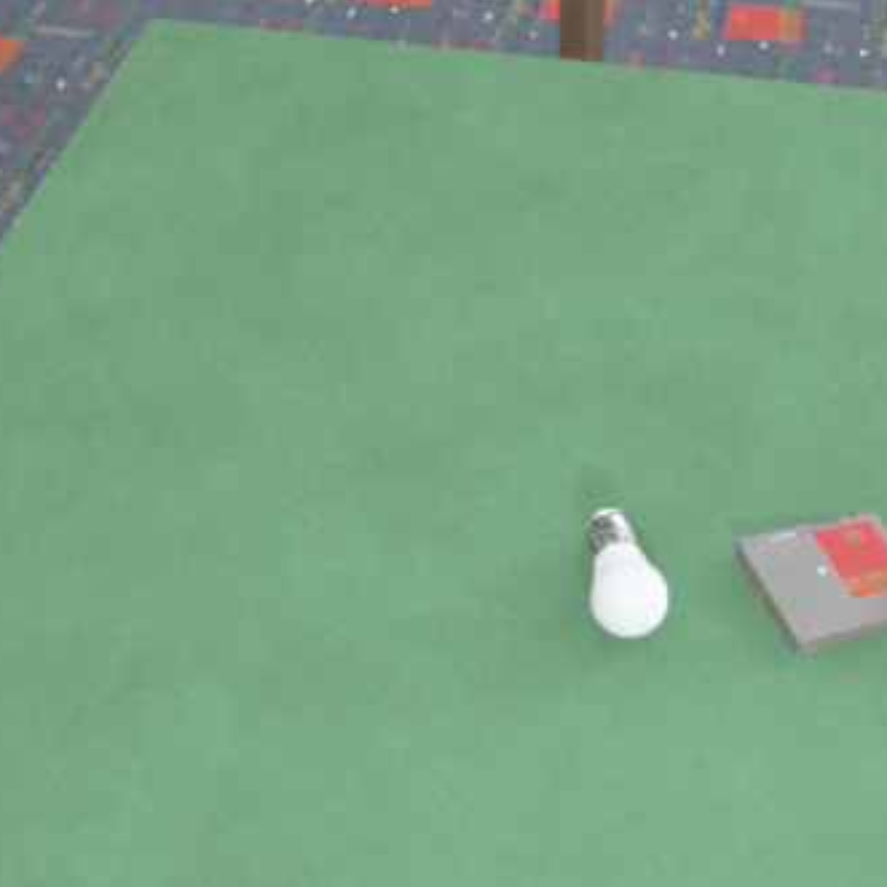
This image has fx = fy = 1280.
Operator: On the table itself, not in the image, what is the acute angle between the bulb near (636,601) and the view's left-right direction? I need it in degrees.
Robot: 81 deg
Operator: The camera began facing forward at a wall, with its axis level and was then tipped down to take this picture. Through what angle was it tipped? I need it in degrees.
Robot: 49 deg
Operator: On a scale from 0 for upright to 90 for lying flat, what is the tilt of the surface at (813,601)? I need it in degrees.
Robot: 81 deg
